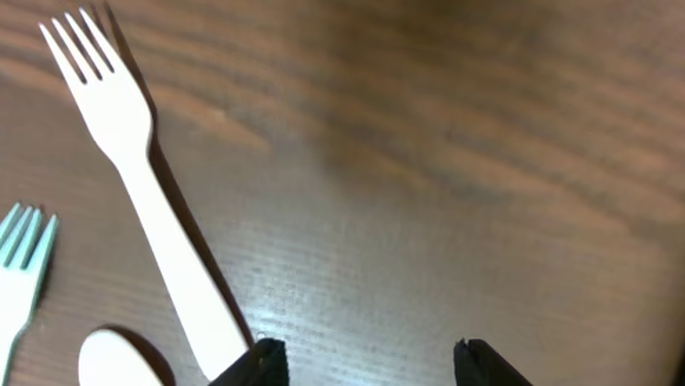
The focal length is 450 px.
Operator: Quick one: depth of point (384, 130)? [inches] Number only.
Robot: 7.4
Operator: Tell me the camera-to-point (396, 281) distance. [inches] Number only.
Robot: 7.7
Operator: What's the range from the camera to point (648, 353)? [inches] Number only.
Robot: 7.8
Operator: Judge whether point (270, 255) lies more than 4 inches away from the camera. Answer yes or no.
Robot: yes
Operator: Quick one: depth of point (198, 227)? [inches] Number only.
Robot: 7.6
